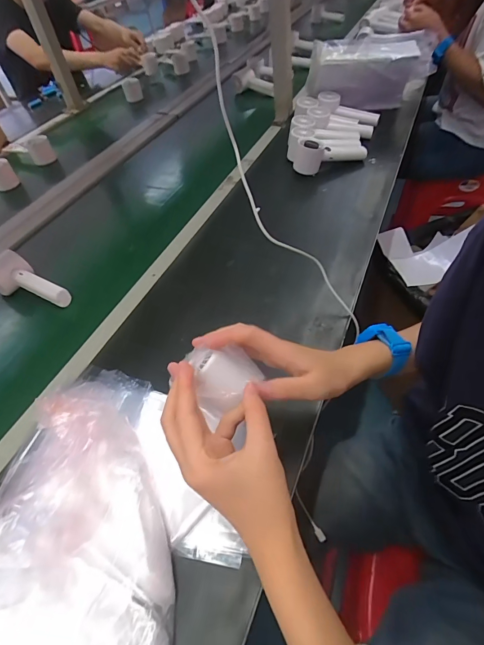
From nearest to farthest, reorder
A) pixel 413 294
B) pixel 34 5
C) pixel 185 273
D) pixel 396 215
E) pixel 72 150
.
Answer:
pixel 185 273
pixel 413 294
pixel 34 5
pixel 396 215
pixel 72 150

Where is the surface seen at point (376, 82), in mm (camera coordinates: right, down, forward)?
(315, -560, 812)

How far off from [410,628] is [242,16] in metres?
2.102

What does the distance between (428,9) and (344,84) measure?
0.385 metres

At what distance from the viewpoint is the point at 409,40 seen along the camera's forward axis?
807 millimetres

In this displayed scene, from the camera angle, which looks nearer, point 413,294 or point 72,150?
point 413,294

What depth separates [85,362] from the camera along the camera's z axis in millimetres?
511

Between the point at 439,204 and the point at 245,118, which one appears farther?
the point at 439,204

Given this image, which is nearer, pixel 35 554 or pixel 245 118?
pixel 35 554

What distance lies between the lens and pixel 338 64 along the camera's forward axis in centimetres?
80.3

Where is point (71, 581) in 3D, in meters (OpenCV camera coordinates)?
(-0.148, 0.225, 0.318)

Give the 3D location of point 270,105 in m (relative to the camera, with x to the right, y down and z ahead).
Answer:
(0.082, -0.620, 1.001)

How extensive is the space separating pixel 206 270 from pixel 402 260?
22.25 inches

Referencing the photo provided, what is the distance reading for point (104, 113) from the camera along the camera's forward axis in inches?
53.53

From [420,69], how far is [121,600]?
44.18 inches

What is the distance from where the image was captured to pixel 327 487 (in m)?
0.542

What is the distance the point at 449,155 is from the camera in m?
1.073

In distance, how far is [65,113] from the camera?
109.8cm

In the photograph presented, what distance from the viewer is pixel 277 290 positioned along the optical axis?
1.840 ft

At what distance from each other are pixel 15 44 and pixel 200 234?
1.180 metres

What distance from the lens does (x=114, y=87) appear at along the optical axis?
46.16 inches

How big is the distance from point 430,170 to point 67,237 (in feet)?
4.065

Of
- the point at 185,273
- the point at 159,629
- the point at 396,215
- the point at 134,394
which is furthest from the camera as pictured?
the point at 396,215
